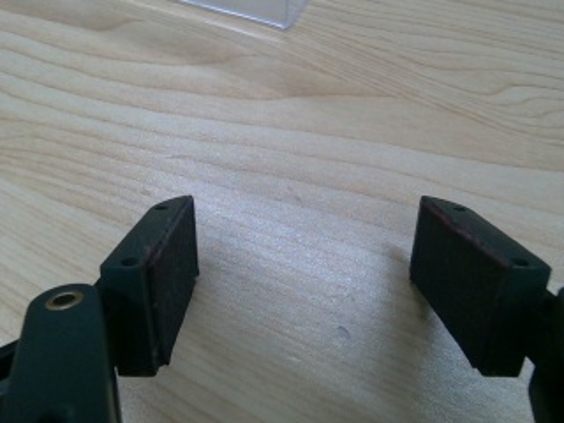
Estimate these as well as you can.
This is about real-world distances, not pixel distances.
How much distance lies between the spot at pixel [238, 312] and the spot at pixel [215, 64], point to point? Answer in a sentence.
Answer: The Euclidean distance from the spot at pixel [238, 312] to the spot at pixel [215, 64] measures 98 mm.
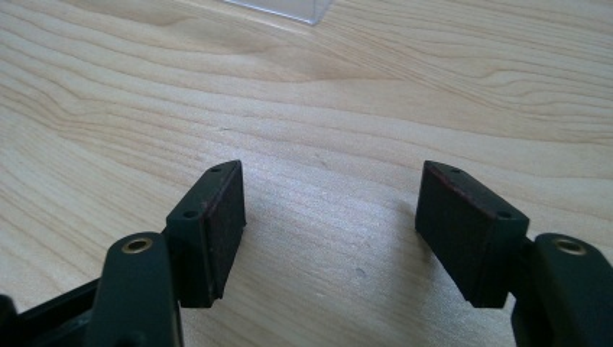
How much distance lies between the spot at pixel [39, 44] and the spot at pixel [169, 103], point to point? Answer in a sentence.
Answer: The Euclidean distance from the spot at pixel [39, 44] to the spot at pixel [169, 103] measures 79 mm.
